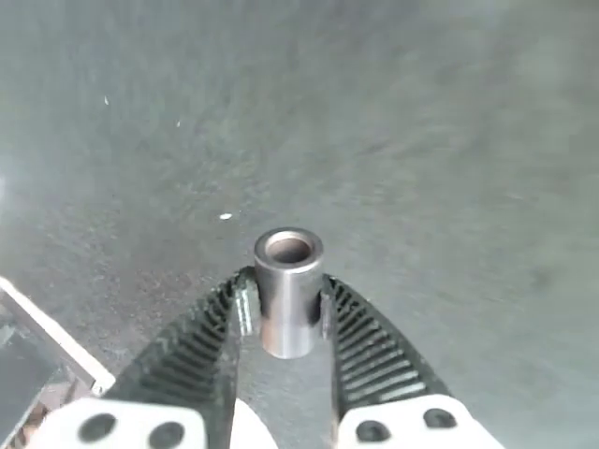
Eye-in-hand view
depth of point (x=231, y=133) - 16.4 cm
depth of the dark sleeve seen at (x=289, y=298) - 11.8 cm
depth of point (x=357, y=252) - 19.1 cm
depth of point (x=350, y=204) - 17.9 cm
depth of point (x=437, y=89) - 15.5 cm
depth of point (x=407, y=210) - 18.0 cm
